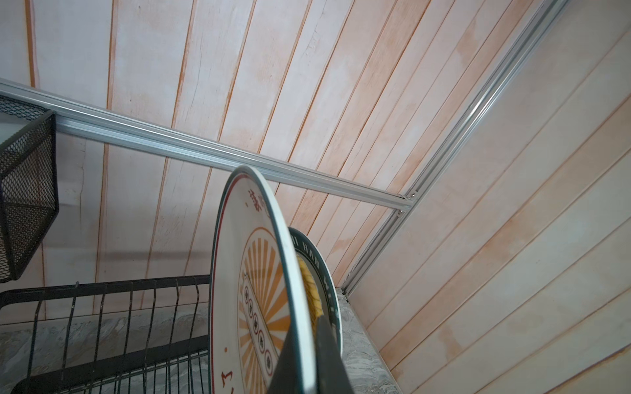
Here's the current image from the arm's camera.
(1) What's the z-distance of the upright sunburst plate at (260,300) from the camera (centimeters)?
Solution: 15.4 centimeters
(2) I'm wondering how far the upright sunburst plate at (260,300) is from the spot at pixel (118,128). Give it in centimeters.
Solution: 28.5 centimeters
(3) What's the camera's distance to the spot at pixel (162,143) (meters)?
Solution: 0.317 meters
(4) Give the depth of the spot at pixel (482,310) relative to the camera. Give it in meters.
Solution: 0.533 meters
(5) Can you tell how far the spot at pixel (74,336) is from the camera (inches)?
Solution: 15.4 inches
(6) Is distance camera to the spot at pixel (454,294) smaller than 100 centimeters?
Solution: yep
